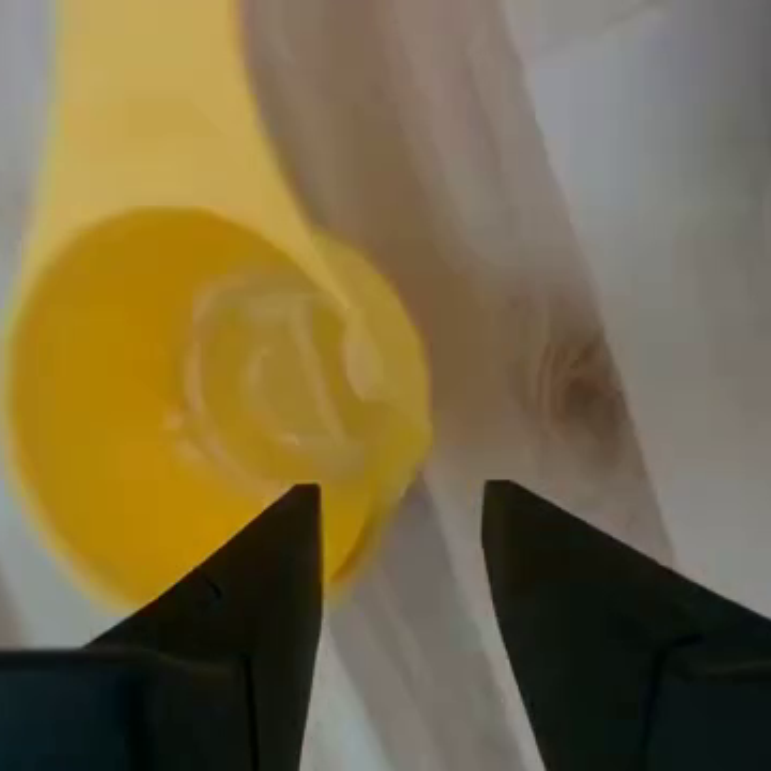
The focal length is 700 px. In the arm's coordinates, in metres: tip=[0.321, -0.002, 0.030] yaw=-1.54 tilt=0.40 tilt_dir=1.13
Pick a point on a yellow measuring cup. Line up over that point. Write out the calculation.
Yellow measuring cup: at (213, 360)
Spot straight below the gripper: (453, 452)
Gap right in the image: about -0.050 m
Gap up in the image: about 0.019 m
Image right, in the arm's axes = (cos(yaw), sin(yaw)) = (cos(-1.54), sin(-1.54)) = (0.031, -1.000)
Image up, in the arm's axes = (-sin(yaw), cos(yaw)) = (1.000, 0.031)
Move = gap right * image right + gap up * image up = -0.050 * (0.031, -1.000) + 0.019 * (1.000, 0.031) = (0.017, 0.051) m
Target = tip + move = (0.321, -0.002) + (0.017, 0.051) = (0.338, 0.049) m
Length of the move = sqrt(0.017^2 + 0.051^2) = 0.054 m
Lined up before moving (within 0.02 m)? 0.054 >= 0.02, so no
